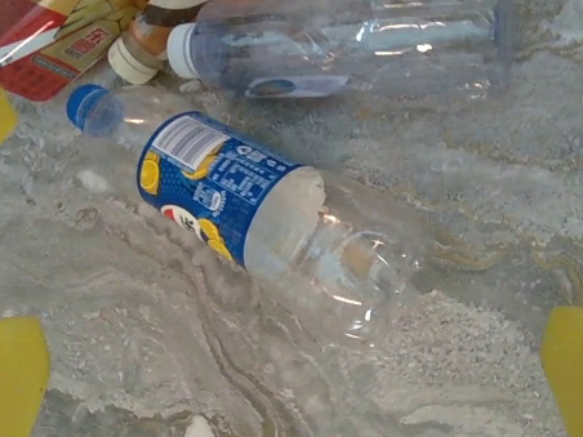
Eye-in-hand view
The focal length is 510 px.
If the red-and-gold bottle at (70, 10) started tipping sideways toward the blue-labelled bottle at (225, 191), which side of the red-and-gold bottle at (70, 10), right or left as the camera sees it, would need a brace?
right

Would telling the robot to swing its gripper rightward in the camera frame send it toward it or away from it, with respect to the red-and-gold bottle at (70, 10)?
away from it

